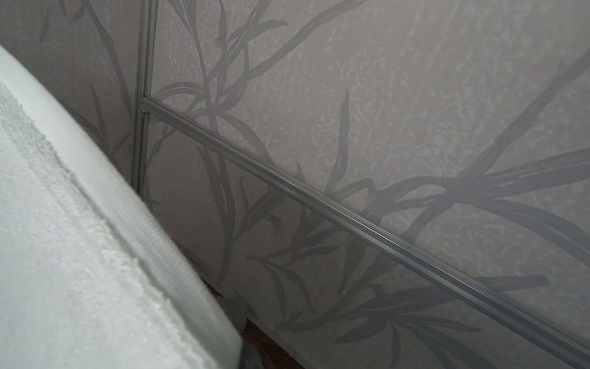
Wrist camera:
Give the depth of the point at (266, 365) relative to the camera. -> It's about 76.3 centimeters away.
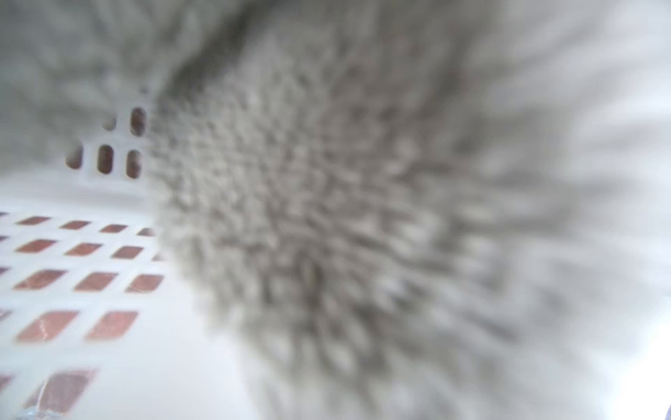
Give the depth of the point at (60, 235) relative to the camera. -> It's about 9.3 centimeters away.
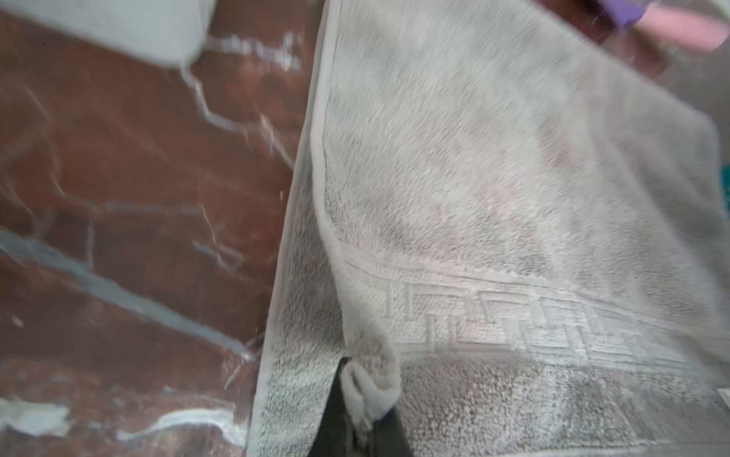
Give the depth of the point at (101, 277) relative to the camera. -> It's about 11.8 centimeters away.
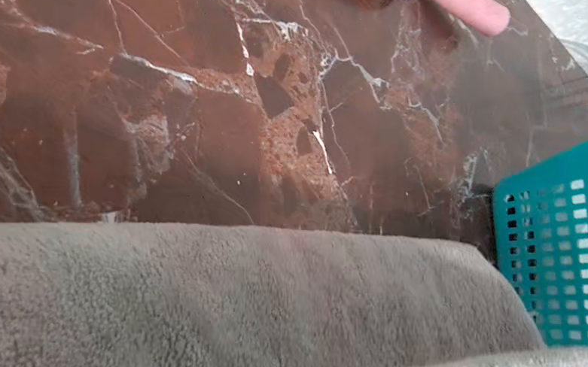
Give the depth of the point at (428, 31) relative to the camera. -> It's about 45.7 centimeters away.
